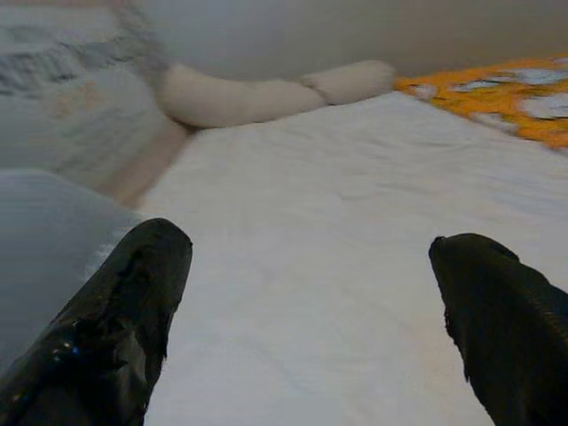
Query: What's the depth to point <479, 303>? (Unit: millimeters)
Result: 79
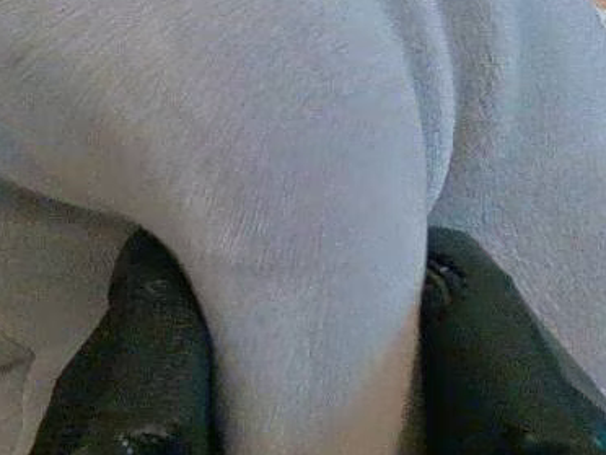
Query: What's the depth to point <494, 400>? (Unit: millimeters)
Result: 65
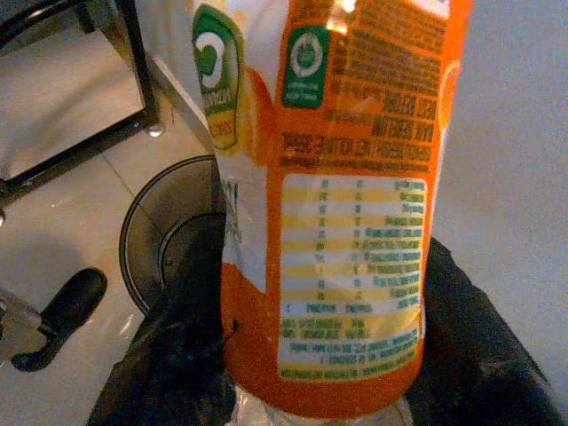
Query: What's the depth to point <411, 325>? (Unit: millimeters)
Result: 61
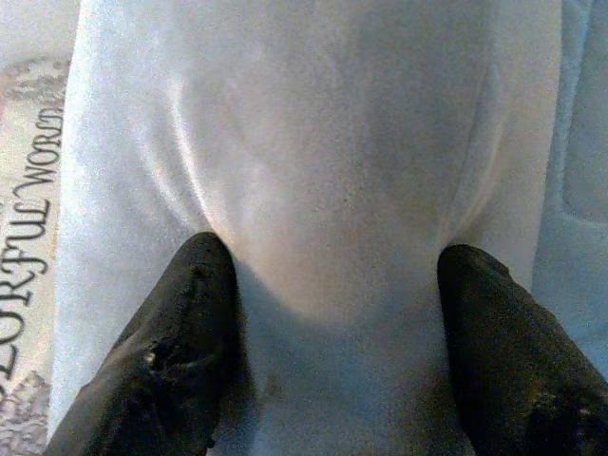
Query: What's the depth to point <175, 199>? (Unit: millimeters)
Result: 89
